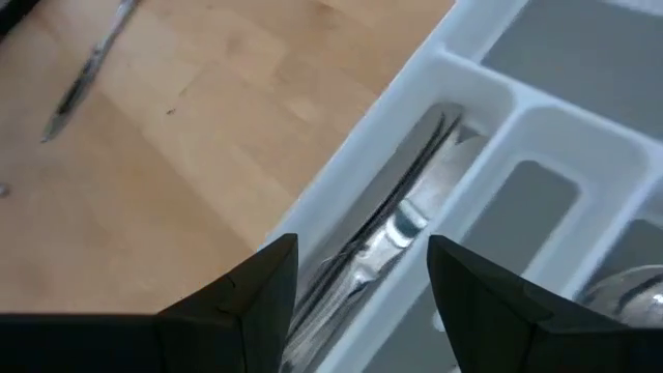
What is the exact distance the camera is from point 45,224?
29.9 centimetres

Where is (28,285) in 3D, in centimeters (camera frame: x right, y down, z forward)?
(-25.8, 8.2, 28.1)

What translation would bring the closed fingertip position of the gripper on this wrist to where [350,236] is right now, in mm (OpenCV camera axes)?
(0, 10, 94)

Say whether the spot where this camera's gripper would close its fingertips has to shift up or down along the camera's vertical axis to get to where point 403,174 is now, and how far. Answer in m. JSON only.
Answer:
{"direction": "up", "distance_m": 0.027}

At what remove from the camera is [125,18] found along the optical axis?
1.210 ft

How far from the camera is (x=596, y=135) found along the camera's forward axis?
15.4 centimetres

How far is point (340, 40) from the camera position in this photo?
26.8cm

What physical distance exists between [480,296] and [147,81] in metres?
0.35

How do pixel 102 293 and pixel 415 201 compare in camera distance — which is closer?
pixel 415 201

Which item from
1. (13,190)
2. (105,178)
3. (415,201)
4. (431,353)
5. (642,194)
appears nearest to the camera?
(642,194)

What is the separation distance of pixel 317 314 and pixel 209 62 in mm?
242

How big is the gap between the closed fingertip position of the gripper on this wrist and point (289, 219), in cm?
7.4

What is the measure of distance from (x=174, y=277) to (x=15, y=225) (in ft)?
0.65

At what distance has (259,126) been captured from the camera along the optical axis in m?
0.26

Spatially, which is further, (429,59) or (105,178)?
(105,178)

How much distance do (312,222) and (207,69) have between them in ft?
0.66

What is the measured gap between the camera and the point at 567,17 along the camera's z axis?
0.21 metres

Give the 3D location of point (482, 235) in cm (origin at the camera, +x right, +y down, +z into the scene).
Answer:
(8.4, 2.6, 18.8)

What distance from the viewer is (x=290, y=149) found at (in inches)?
9.79

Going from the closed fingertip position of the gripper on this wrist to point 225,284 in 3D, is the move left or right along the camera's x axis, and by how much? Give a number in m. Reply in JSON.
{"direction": "left", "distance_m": 0.033}

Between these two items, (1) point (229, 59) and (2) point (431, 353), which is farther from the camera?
(1) point (229, 59)

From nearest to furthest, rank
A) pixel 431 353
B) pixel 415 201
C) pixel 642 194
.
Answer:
pixel 642 194 < pixel 431 353 < pixel 415 201

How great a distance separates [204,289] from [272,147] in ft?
0.64

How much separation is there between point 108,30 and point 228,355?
445 millimetres

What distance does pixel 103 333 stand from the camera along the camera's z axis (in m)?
0.03

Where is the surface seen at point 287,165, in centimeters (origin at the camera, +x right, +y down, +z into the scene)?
(-3.3, -1.7, 24.5)

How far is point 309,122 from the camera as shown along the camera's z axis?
0.25m
